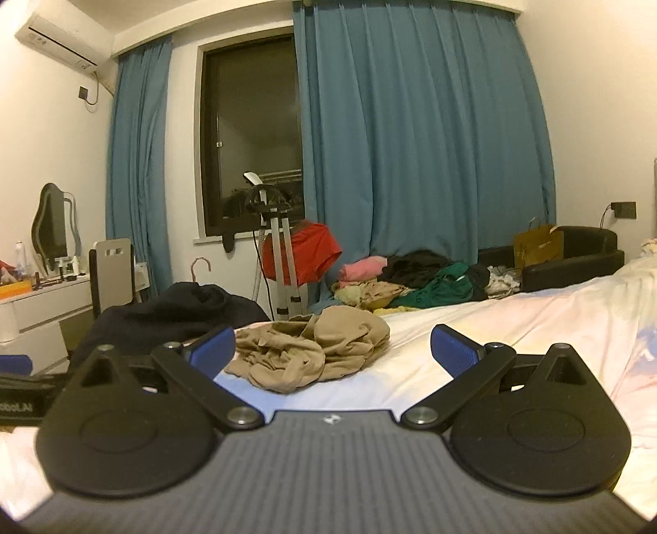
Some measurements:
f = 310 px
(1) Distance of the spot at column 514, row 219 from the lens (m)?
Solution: About 1.655 metres from the camera.
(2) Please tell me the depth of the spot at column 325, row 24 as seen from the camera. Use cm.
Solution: Estimated at 152.9 centimetres.
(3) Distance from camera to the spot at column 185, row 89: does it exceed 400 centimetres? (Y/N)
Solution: N
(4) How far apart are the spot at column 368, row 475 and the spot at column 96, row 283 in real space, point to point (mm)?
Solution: Roughly 1470 millimetres in a straight line.
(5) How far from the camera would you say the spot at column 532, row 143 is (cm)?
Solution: 157.7 centimetres.
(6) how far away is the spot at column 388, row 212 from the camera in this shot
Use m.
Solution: The camera is 1.645 metres from the spot at column 388, row 212.
